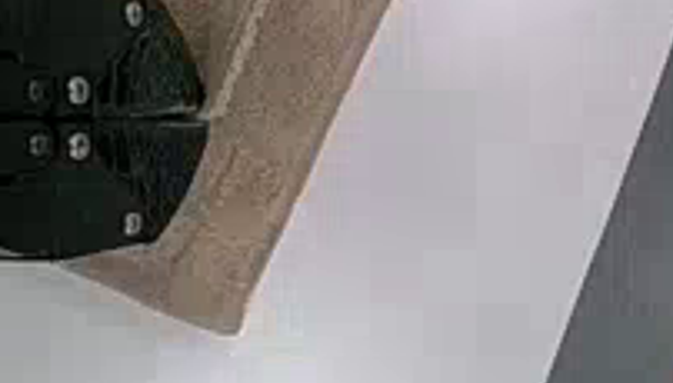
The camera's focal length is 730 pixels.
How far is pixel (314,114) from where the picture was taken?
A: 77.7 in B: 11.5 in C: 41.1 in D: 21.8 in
B
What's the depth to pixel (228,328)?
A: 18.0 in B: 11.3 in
B
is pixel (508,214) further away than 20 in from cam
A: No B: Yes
A
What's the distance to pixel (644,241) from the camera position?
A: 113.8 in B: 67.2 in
B
